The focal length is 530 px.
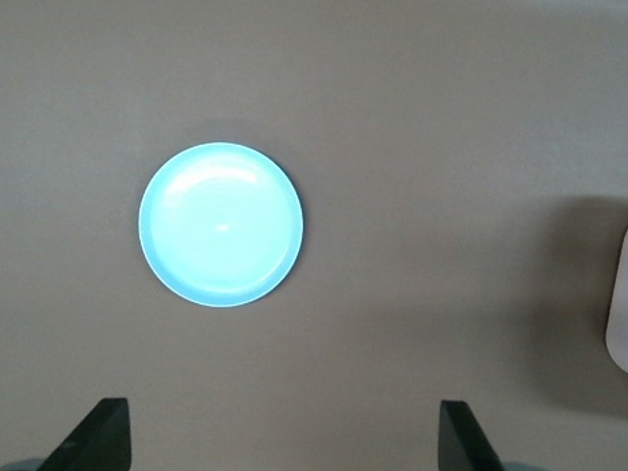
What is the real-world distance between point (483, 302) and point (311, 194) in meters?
0.238

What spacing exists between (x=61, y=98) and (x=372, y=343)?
0.459m

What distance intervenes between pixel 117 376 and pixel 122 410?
1.712 ft

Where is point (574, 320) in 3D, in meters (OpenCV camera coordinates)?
(0.308, 0.100, 0.615)

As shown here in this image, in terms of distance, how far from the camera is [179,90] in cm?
60.0

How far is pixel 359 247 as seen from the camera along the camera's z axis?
611mm

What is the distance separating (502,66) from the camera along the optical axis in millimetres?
597

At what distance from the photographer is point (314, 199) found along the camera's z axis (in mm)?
608

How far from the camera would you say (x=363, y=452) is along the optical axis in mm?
626

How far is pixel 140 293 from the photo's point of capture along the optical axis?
61.5cm

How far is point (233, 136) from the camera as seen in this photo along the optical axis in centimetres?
60.3

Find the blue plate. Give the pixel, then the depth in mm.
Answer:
[221,226], 606 mm

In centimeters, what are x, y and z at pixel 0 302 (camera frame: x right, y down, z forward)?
(-36.9, 7.9, 61.7)

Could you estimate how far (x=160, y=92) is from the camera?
60.0cm

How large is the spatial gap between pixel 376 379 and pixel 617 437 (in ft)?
0.981
